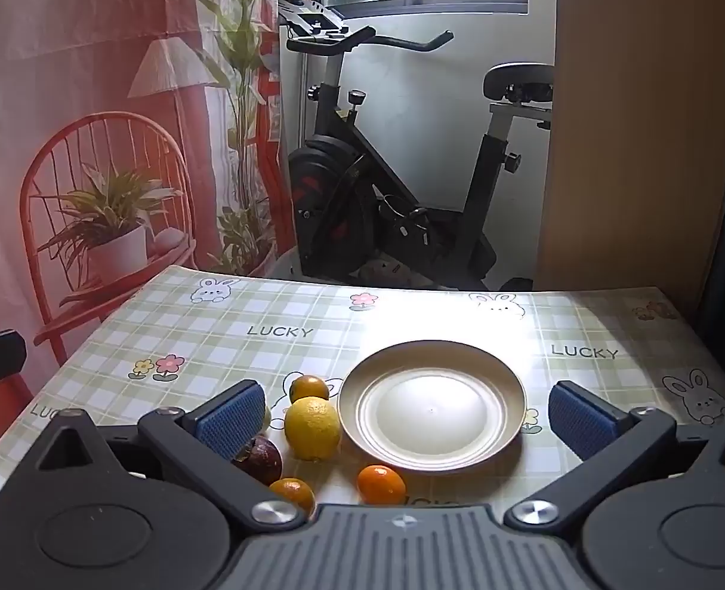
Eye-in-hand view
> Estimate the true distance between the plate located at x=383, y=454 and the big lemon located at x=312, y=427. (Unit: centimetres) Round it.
7 cm
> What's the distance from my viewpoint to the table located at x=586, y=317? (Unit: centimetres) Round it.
59 cm
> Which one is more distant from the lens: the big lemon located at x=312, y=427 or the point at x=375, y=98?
the point at x=375, y=98
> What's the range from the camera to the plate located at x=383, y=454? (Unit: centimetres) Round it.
41 cm
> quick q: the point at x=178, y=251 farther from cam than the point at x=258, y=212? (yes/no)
no
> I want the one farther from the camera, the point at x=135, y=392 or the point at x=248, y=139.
the point at x=248, y=139
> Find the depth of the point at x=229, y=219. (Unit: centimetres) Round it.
115 cm
